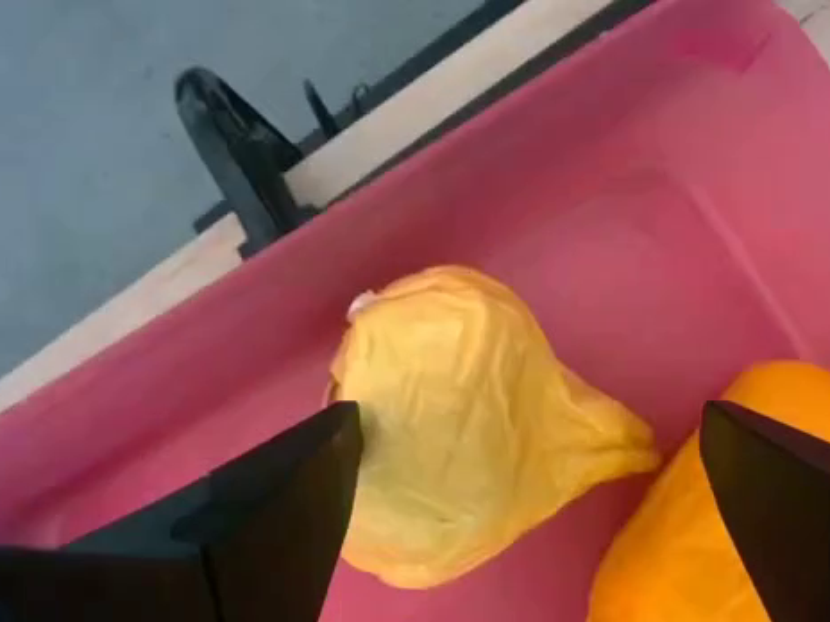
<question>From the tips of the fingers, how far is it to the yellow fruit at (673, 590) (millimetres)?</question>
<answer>50</answer>
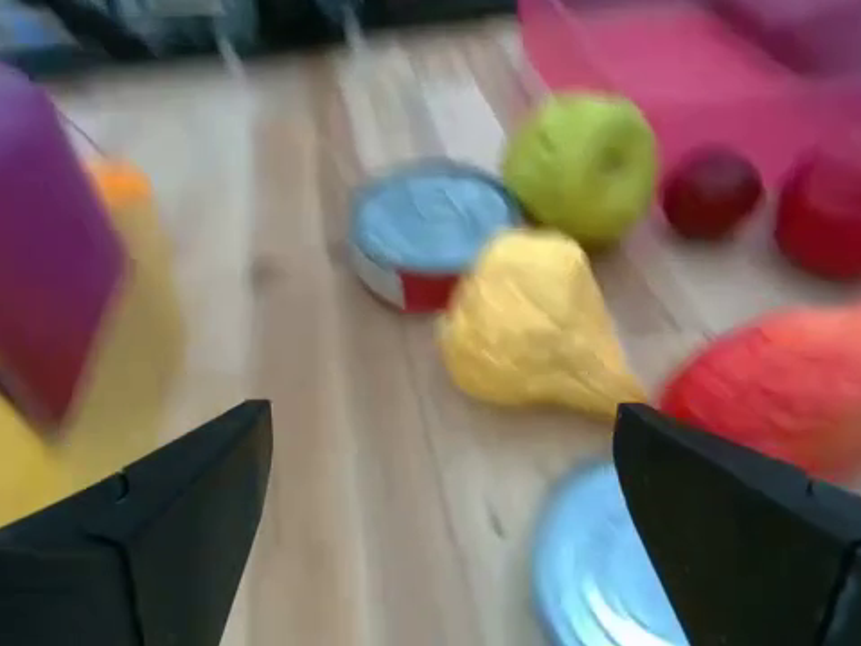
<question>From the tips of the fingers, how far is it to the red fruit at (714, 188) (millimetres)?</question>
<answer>248</answer>
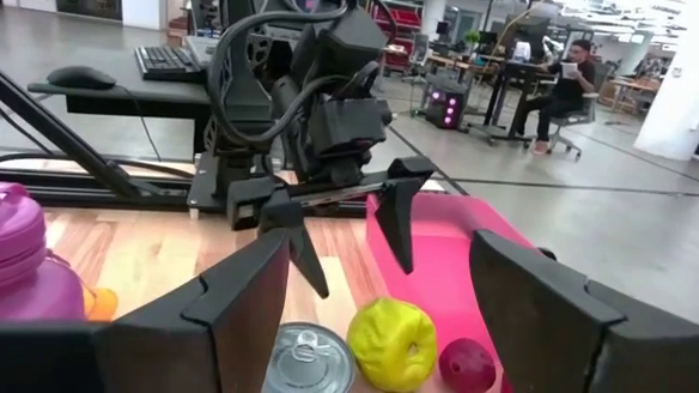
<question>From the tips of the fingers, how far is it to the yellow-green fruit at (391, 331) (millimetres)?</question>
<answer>223</answer>
